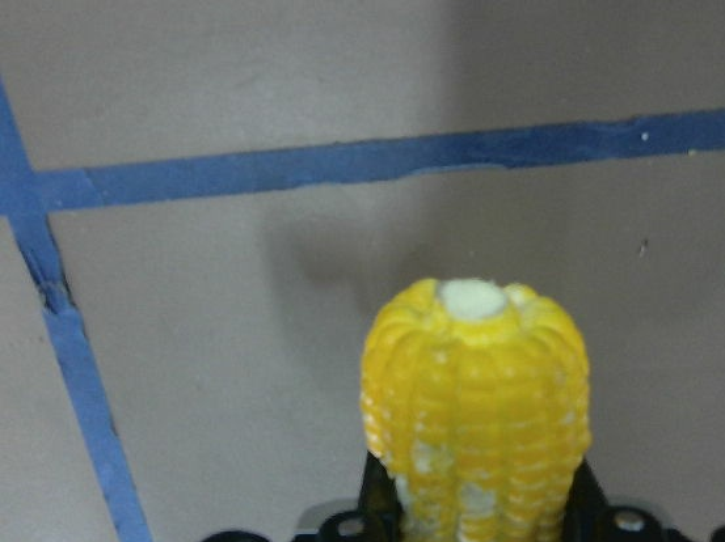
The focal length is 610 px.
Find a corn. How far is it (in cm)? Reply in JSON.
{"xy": [476, 365], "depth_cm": 11.3}
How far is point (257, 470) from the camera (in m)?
0.182
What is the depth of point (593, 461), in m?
0.185
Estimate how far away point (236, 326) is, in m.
0.164
